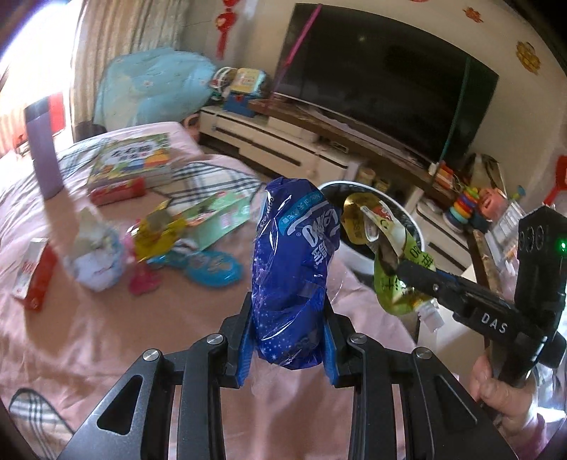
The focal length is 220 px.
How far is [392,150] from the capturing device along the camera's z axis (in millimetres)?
1000

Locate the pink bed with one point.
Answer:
[106,336]

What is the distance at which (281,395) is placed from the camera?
0.158 metres

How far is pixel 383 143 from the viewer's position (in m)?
1.001

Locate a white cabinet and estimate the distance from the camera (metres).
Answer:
[269,142], 1.186 metres

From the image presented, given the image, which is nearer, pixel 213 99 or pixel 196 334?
pixel 196 334

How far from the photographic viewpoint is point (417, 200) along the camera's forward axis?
3.240 feet

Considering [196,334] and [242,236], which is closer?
[196,334]

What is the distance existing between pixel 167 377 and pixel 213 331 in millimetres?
127

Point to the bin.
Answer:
(393, 209)

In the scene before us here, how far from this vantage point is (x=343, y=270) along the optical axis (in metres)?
0.265

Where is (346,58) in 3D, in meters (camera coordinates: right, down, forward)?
(0.339, -1.025, 0.866)

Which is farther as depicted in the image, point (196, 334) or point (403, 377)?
point (196, 334)

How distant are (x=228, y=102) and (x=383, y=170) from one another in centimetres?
113.5

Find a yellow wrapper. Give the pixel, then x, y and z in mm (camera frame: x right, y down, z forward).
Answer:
(159, 234), at (-126, -8, 194)

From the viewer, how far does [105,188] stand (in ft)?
0.796

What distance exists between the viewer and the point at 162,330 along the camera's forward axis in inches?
6.75

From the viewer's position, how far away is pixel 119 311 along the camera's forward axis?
16.8 centimetres

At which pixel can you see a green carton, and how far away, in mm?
[219, 219], 246 mm

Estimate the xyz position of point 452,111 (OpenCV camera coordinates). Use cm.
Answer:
(85.9, -67.4, 72.3)

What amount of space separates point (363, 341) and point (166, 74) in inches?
74.39

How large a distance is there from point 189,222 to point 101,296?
0.135 m

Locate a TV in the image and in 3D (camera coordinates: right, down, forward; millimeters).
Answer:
(382,71), at (517, -908, 811)
